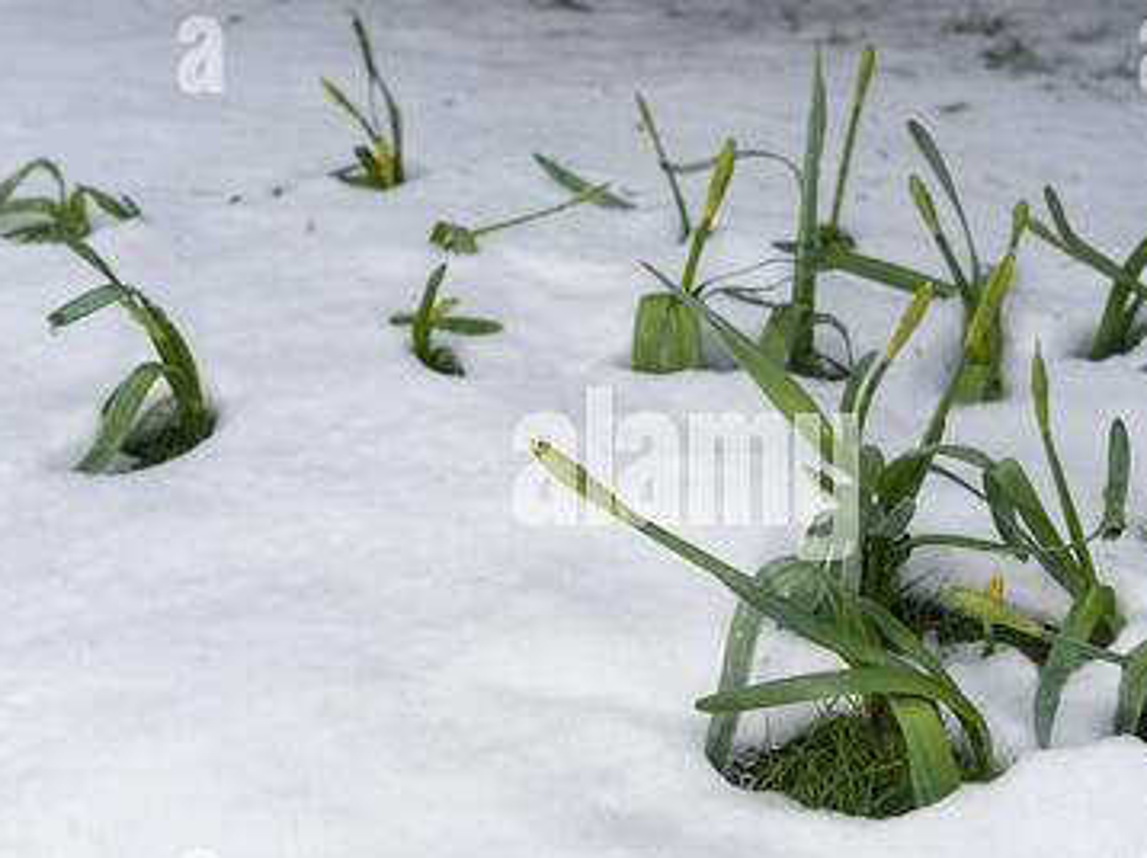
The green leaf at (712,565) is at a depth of 0.812 m.
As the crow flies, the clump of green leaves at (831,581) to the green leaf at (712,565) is 0.057 m.
